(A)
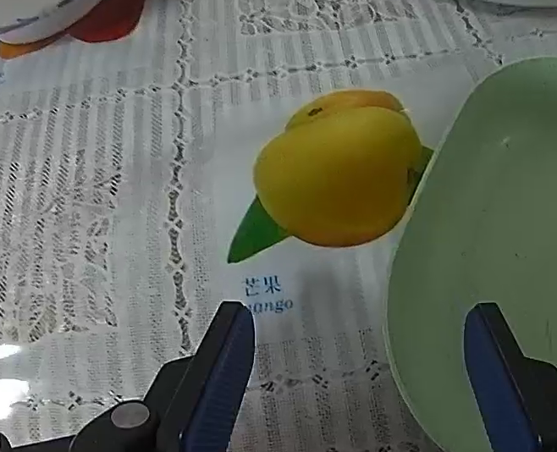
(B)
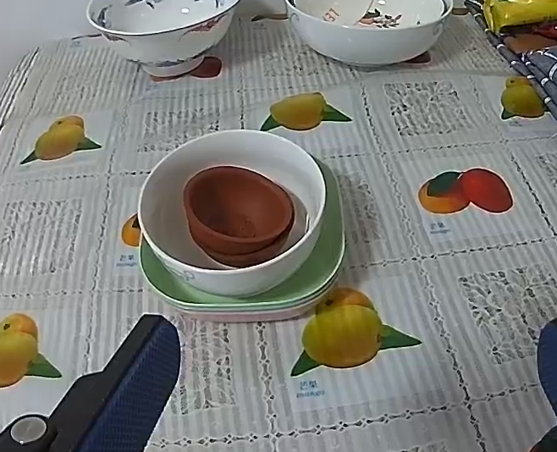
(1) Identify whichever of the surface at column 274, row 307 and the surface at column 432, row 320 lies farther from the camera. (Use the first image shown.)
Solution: That's the surface at column 274, row 307.
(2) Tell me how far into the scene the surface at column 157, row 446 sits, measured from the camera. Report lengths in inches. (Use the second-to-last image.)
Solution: The surface at column 157, row 446 sits about 3 in away.
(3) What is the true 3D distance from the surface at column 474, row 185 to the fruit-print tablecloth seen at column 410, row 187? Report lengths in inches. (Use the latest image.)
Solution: About 2 in.
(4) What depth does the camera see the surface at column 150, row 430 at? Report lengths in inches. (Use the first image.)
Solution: Around 3 in.
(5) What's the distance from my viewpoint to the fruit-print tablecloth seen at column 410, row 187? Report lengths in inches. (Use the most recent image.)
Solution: 17 in.
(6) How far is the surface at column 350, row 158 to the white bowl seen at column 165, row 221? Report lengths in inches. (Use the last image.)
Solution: Just about 8 in.
